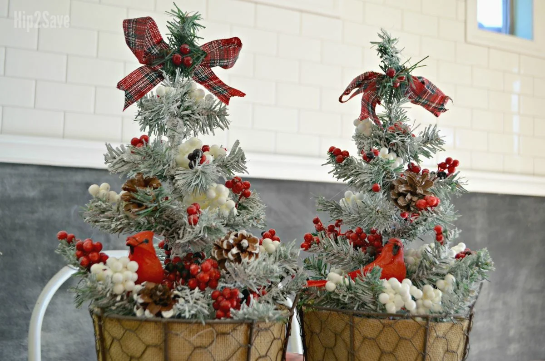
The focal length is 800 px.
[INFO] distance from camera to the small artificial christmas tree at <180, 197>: 1.043m
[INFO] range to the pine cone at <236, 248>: 0.966m
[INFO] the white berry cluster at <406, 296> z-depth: 1.000m
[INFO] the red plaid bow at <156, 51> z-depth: 1.053m
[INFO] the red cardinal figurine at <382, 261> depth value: 1.073m
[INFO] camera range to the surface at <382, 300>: 1.001m
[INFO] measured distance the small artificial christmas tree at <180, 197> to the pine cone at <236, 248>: 0.123m
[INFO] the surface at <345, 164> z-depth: 1.147m
